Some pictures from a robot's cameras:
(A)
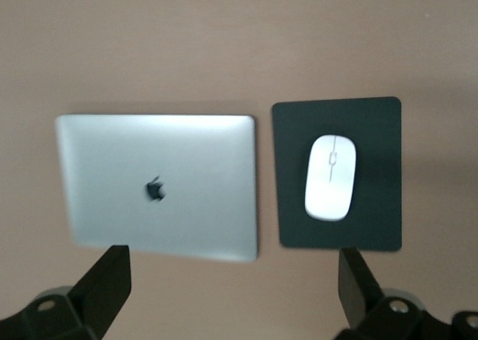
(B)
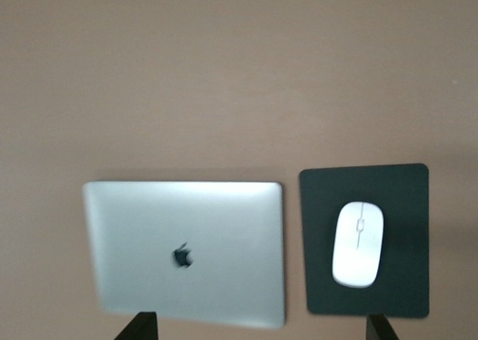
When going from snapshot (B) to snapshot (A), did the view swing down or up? down
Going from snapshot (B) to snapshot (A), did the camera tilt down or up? down
